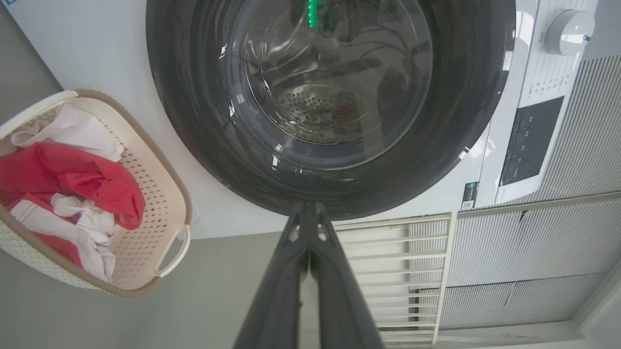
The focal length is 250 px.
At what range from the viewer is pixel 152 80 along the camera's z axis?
392 mm

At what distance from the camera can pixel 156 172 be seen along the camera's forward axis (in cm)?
46.4

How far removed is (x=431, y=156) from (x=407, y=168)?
0.043 meters

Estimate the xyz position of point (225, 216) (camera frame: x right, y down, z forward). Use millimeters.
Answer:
(-182, 93, 518)

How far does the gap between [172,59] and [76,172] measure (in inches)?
8.61

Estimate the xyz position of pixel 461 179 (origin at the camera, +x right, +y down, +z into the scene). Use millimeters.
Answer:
(295, 11, 470)

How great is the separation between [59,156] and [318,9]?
0.438 metres

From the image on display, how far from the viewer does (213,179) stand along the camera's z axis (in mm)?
478

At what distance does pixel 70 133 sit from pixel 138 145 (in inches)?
3.82

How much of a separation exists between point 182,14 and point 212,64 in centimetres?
7.1

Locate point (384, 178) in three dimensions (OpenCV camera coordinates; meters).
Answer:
(0.136, 0.008, 0.445)

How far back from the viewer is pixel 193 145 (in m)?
0.406

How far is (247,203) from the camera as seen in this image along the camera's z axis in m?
0.501

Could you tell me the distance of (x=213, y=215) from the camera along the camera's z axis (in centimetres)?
51.7

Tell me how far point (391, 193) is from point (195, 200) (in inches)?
15.44

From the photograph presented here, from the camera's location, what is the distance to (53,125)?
33.3 cm

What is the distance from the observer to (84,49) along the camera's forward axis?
372mm

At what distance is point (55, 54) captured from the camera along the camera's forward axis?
1.231 feet
